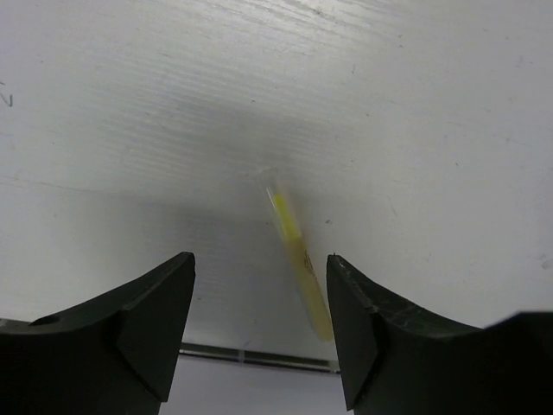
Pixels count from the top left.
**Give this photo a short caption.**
Gripper above a pale, scuffed surface

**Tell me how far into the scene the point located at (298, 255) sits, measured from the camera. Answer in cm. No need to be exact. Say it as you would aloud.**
Nineteen centimetres

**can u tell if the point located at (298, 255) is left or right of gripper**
Right

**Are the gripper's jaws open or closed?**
Open

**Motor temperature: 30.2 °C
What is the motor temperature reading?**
30.2 °C

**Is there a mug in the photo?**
No, there is no mug in view.

